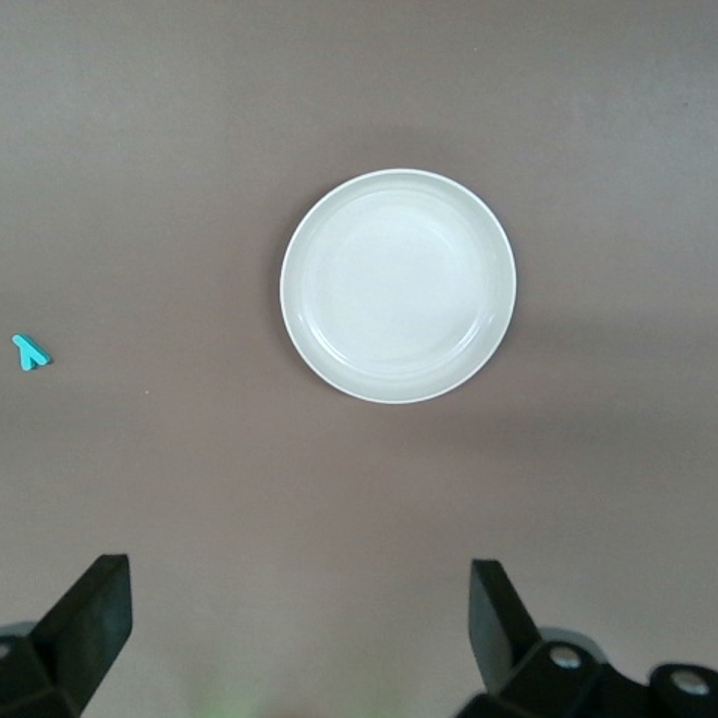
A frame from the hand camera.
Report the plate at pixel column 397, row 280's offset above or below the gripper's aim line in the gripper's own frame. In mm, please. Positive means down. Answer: -90
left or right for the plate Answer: right
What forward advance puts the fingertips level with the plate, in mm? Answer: 349
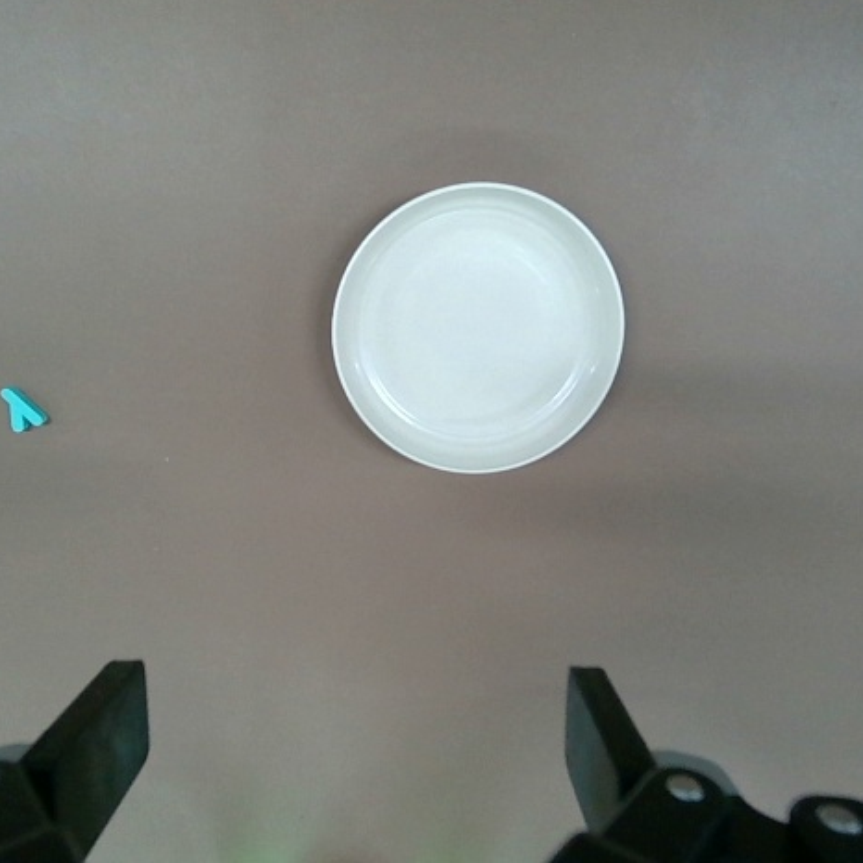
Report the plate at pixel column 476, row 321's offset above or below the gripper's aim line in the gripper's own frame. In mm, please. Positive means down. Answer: -90
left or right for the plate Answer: right
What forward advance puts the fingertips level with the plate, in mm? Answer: 349
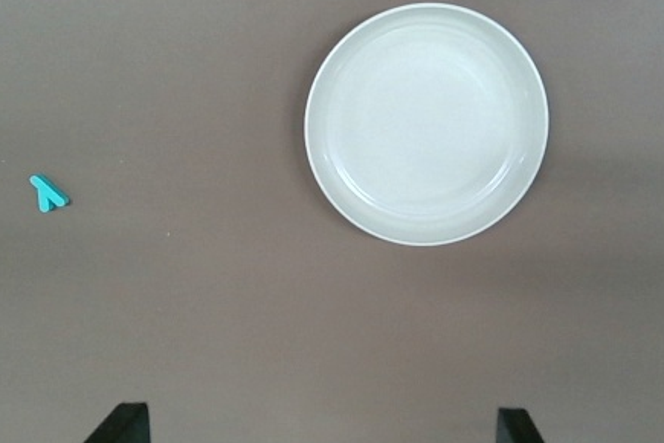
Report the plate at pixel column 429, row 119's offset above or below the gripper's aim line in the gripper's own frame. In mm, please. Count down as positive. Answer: -92
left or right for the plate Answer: right
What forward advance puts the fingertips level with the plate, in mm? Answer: 343
